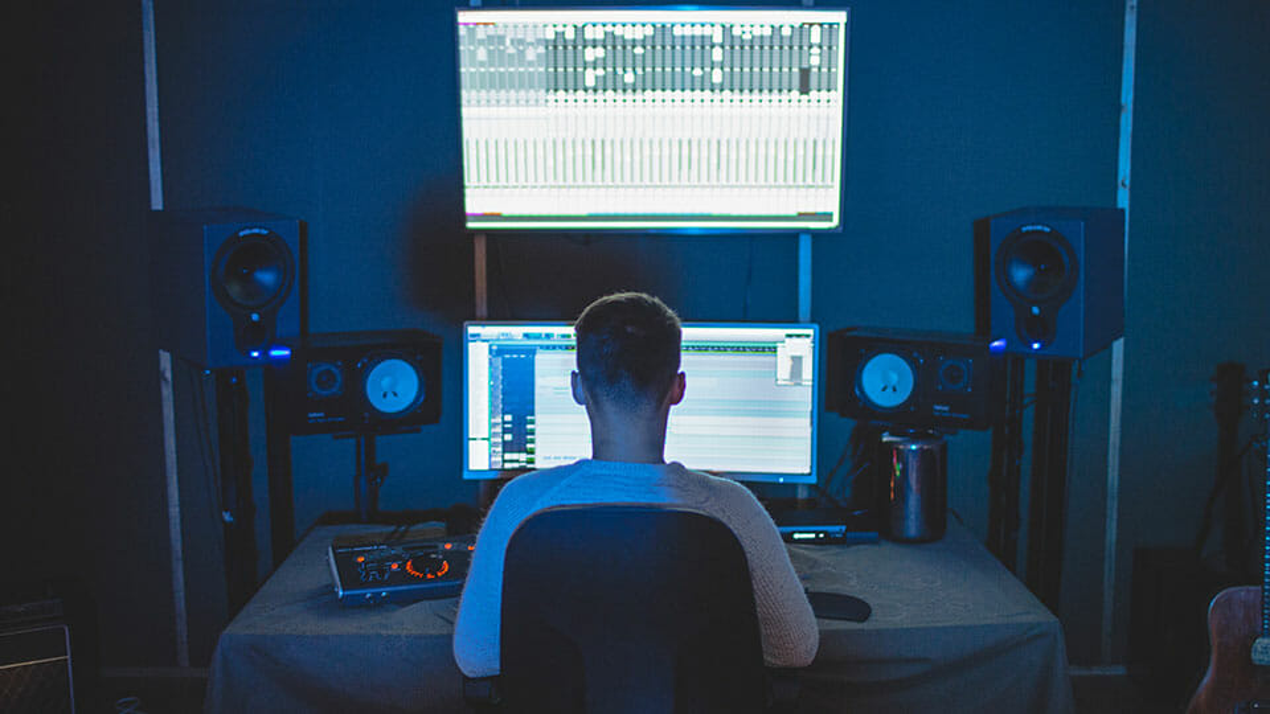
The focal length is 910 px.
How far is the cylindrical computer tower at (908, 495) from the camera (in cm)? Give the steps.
Opposite edges: (912, 434), (911, 543)
Real size ≈ 27.0 cm
Apparent size = √((912 - 911)² + (543 - 434)²) = 109 px
Distance from the camera = focal length × real size / apparent size = 910 × 27.0 / 109 = 225.4 cm
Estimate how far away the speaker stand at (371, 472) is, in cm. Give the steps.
Opposite edges: (373, 433), (369, 522)
Real size ≈ 24.3 cm
Apparent size = √((373 - 369)² + (522 - 433)²) = 89 px
Distance from the camera = focal length × real size / apparent size = 910 × 24.3 / 89 = 248.5 cm
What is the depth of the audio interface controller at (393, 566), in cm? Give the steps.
Opposite edges: (330, 568), (468, 568)
Real size ≈ 29.7 cm
Apparent size = 468 - 330 = 138 px
Distance from the camera = focal length × real size / apparent size = 910 × 29.7 / 138 = 195.8 cm
